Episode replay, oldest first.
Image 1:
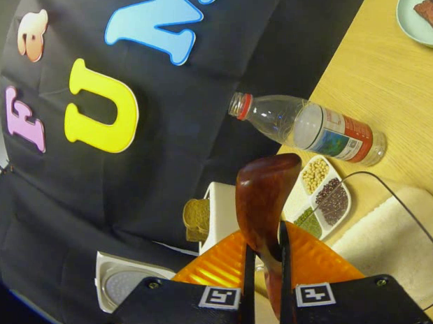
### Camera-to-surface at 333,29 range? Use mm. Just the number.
482

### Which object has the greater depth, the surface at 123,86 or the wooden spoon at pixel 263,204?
surface at 123,86

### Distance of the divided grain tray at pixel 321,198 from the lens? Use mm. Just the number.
371

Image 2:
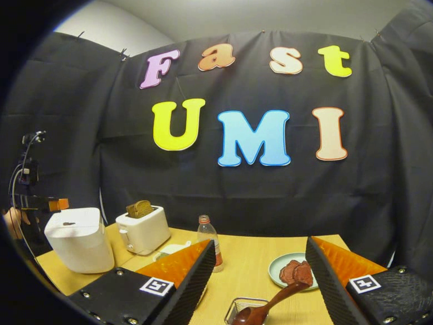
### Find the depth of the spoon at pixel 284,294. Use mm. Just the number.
198

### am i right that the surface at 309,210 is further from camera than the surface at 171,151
no

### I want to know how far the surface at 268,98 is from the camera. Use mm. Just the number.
870

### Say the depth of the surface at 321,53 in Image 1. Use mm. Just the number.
541

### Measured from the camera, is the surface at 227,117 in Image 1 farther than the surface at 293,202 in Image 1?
yes

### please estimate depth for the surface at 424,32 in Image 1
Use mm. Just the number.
160

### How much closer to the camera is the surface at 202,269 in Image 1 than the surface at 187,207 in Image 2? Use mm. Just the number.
905

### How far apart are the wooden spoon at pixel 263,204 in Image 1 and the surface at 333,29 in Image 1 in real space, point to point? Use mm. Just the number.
676

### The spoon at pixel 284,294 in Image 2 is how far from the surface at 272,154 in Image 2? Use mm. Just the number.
748

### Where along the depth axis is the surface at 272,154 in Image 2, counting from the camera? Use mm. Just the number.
860

